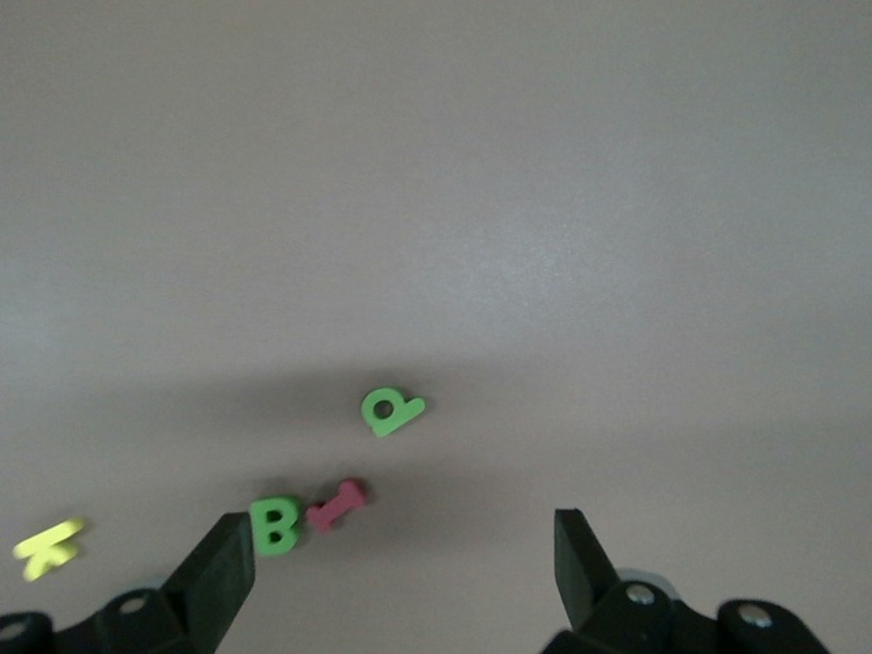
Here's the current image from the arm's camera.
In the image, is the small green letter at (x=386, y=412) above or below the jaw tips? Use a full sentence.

The small green letter at (x=386, y=412) appears above the jaw tips in the image.

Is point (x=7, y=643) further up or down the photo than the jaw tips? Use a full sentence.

In the photo, point (x=7, y=643) appears further down.

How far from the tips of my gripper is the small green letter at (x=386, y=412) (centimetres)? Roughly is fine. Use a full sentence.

The gap from the gripper tips to the small green letter at (x=386, y=412) is around 14 cm.

